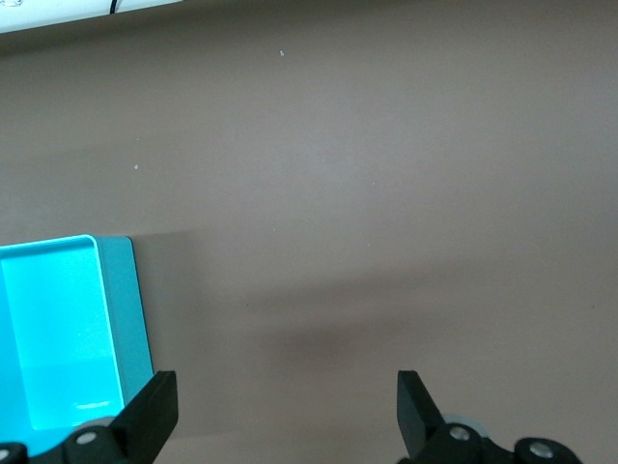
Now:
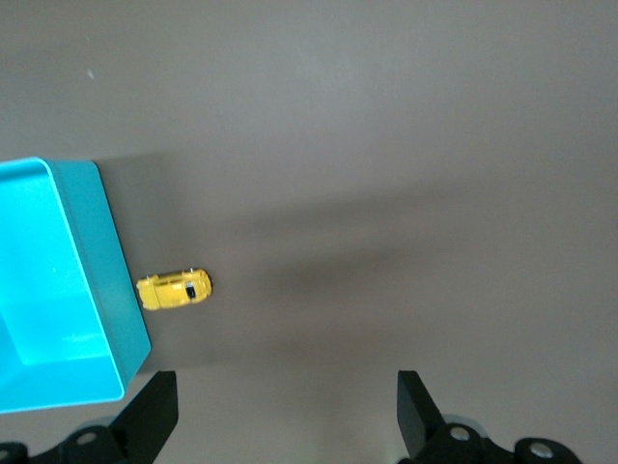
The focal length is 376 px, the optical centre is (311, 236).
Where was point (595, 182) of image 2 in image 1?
[570, 266]
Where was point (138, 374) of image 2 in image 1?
hidden
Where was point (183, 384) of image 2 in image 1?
[187, 455]
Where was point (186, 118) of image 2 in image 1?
[212, 204]
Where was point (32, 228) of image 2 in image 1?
[65, 295]
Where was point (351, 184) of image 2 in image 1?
[353, 263]
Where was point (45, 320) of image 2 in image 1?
[62, 383]
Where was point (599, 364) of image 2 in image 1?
[600, 447]
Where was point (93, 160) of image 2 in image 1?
[128, 237]
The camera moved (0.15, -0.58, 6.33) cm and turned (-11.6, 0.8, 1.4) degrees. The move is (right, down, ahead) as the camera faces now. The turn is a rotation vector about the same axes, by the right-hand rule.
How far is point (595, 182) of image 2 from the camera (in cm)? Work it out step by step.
In image 1: (570, 266)
Lens distortion: small
With the camera's turn undone = (570, 266) rotated by (11.6, -0.8, -1.4) degrees = (564, 183)
Parallax in x = 564 - 595 = -31 px
Pixels from centre = 564 - 311 = 253 px
Depth = (focal length × move right - pixels from centre × move ahead) / parallax = (376 × 0.15 - 253 × 6.33) / (-31) = (56.4 - 1601.49) / (-31) = -1545.09 / (-31) = 49.8 cm
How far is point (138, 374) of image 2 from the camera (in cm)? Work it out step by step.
In image 1: hidden, so can't triangulate
Depth by eye ≈ 61.1 cm
